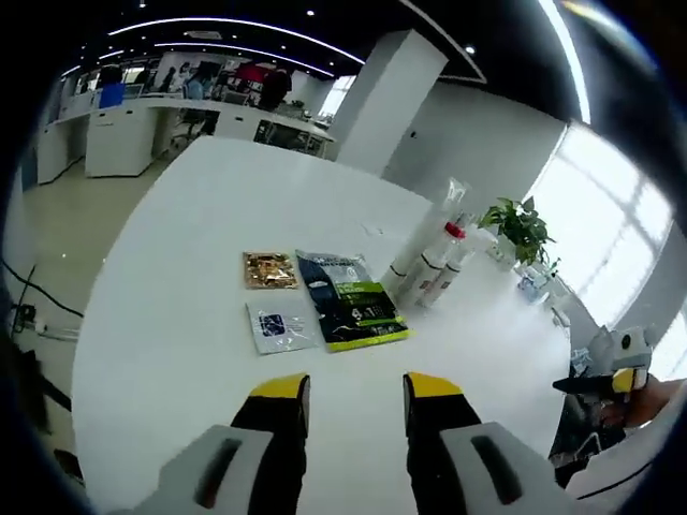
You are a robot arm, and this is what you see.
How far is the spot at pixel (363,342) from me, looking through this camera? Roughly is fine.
I'd say 9 inches.

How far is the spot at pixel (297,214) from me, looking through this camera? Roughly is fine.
I'd say 16 inches.

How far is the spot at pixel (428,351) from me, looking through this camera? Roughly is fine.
I'd say 11 inches.

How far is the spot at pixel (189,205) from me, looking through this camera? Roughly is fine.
I'd say 11 inches.

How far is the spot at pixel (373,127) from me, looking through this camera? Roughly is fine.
I'd say 89 inches.

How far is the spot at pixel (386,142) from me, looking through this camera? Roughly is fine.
I'd say 97 inches.

